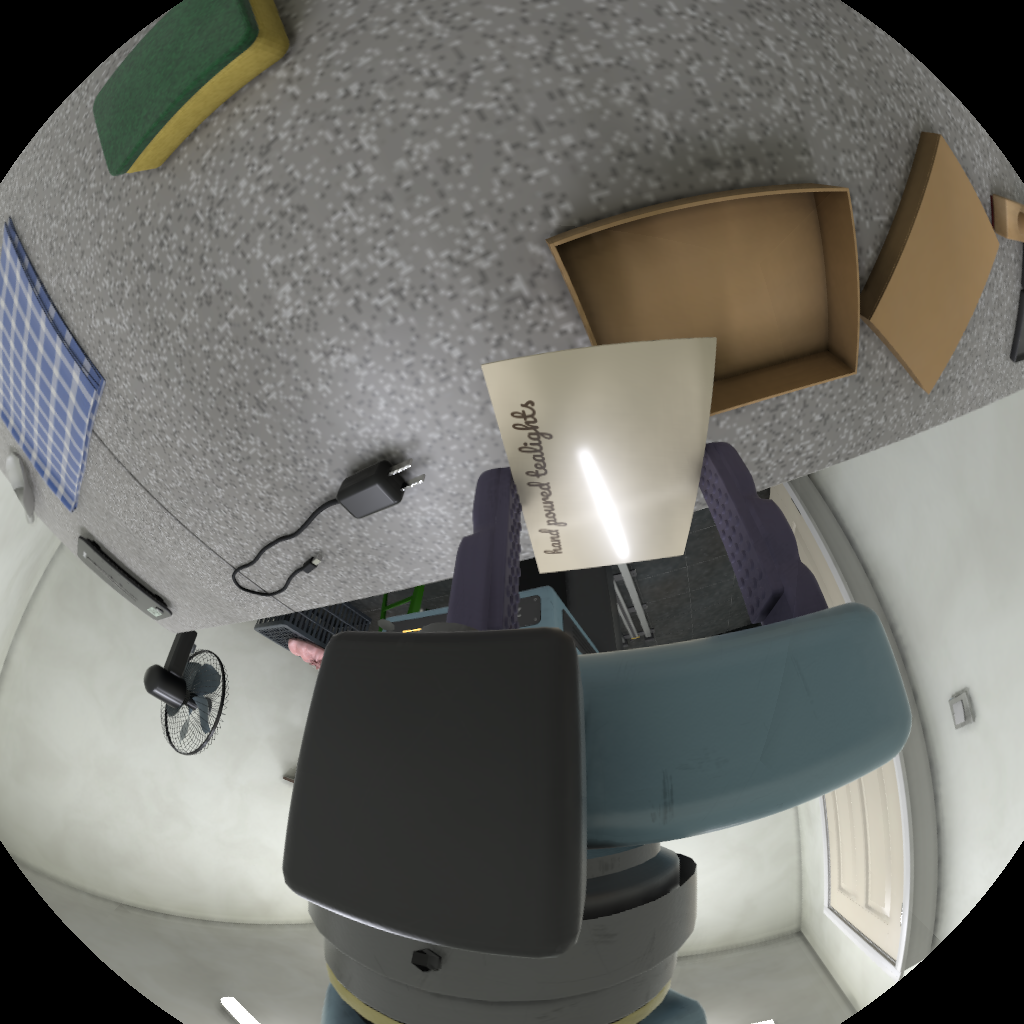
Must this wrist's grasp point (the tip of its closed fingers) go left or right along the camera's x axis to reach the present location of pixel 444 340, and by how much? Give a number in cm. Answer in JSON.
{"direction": "left", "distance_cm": 3.3}

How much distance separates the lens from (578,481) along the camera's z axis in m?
0.111

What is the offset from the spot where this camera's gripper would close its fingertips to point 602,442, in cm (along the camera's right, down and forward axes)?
(2.3, -1.1, -1.8)

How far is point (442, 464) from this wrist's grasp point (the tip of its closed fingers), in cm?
9.8

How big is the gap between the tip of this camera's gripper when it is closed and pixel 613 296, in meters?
0.092

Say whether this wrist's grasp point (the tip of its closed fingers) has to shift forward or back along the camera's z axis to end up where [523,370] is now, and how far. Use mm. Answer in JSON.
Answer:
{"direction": "back", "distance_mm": 33}

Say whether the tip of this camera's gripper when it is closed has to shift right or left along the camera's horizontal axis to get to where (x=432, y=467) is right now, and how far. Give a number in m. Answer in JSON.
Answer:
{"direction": "left", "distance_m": 0.048}

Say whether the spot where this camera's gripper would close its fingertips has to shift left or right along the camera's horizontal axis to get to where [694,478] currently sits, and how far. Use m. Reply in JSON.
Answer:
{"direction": "right", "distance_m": 0.057}

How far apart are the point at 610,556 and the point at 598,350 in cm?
8.3

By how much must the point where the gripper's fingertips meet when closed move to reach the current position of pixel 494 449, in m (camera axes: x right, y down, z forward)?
(-0.012, -0.025, 0.078)

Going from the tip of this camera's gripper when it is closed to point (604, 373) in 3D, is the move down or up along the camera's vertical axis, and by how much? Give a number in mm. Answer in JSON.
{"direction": "up", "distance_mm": 25}

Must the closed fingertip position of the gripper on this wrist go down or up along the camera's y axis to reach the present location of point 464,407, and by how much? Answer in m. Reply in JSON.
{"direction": "up", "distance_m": 0.043}

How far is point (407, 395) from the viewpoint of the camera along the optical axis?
0.172 meters

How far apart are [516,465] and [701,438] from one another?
0.185 ft

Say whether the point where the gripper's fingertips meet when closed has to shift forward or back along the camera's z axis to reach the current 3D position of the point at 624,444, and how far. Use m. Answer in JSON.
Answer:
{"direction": "back", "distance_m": 0.018}

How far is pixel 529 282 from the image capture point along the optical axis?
131mm

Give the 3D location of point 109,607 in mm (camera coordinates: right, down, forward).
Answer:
(-2375, 563, 1157)

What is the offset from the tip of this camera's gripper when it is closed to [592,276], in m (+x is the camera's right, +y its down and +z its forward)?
(0.031, -0.087, 0.008)

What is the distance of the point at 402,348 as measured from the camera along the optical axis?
154 mm

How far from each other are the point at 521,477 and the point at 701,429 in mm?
56
